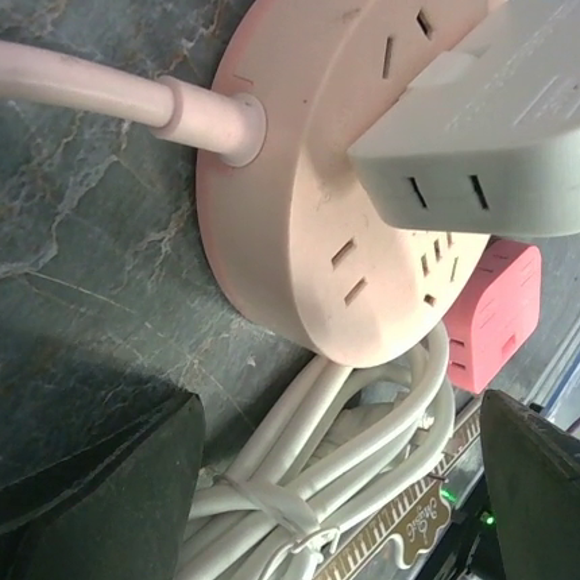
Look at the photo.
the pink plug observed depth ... 10.1 in
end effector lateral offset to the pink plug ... Right: 2.6 in
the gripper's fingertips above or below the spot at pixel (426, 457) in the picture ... Above
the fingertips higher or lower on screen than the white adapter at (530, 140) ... Lower
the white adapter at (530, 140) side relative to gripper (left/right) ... Right
